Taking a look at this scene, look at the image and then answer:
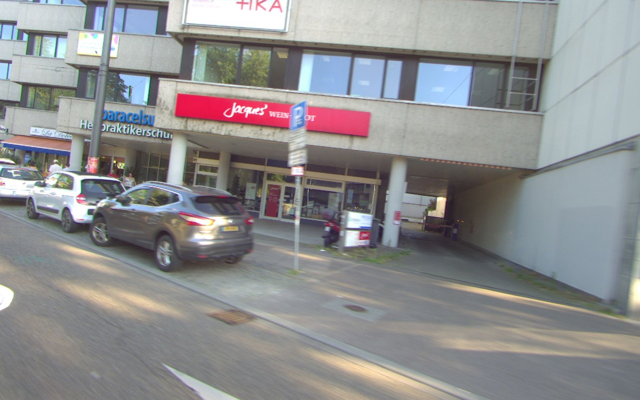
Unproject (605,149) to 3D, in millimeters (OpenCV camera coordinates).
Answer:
(6897, -1399, 7992)

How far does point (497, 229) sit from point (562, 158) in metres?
5.36

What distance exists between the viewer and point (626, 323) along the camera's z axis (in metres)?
6.26

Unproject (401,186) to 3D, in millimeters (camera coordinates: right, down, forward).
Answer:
(3196, -856, 13105)

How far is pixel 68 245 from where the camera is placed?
24.0 ft

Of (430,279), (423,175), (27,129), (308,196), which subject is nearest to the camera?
(430,279)

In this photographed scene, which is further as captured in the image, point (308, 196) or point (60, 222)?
point (308, 196)

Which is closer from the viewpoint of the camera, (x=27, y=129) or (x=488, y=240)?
(x=488, y=240)

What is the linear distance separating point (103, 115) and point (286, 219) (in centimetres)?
1212

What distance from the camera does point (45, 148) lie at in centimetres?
2391

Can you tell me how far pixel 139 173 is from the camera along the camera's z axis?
2580 centimetres

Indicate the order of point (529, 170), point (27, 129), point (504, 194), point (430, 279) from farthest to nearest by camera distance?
point (27, 129) → point (504, 194) → point (529, 170) → point (430, 279)

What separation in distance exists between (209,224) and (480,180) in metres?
14.9

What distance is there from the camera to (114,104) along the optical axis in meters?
19.1

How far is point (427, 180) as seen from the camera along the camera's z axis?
64.8 feet

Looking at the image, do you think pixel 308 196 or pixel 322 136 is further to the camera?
pixel 308 196

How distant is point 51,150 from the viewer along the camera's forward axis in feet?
77.3

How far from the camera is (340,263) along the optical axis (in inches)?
342

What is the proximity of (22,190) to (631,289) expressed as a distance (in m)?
18.3

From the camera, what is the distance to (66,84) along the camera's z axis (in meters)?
24.8

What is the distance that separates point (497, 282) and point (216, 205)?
7.38m

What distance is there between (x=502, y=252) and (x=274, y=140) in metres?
10.5

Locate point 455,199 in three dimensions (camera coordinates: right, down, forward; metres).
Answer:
(10.84, -0.75, 26.68)
